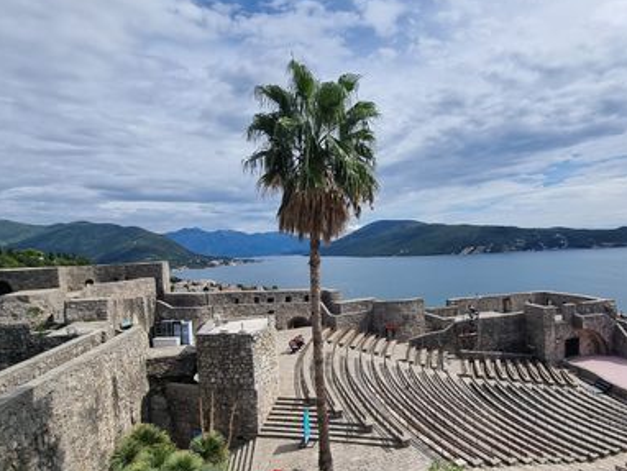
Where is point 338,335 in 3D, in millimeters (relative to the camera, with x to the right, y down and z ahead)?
(1587, 5776, 24544)

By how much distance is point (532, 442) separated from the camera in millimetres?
14505

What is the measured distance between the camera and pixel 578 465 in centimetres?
1288

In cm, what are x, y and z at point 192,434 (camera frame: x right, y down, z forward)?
(-397, 680, 1514)

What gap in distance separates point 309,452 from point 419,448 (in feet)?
11.4

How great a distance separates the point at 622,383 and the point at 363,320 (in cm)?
1450

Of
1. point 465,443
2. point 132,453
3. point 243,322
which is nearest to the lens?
point 132,453

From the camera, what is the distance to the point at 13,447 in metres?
7.61

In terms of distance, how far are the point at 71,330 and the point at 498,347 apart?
73.5 feet

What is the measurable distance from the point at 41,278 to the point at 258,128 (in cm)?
1869

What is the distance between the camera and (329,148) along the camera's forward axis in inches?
421

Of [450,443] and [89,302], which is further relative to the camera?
[89,302]

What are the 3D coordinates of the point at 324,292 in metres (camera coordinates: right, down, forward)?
(0.89, 3.87, 28.63)

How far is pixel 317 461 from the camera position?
468 inches

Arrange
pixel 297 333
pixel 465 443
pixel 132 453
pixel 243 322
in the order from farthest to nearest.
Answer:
pixel 297 333 > pixel 243 322 > pixel 465 443 > pixel 132 453

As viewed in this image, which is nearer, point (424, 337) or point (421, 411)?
point (421, 411)

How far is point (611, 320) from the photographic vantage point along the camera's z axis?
24.7 metres

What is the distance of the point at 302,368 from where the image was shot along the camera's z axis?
18522 millimetres

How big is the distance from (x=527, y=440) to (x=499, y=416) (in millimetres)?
2307

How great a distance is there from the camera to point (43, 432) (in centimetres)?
853

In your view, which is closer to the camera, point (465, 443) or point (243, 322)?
point (465, 443)

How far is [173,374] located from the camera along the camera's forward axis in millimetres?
15537

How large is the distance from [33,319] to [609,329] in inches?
1180
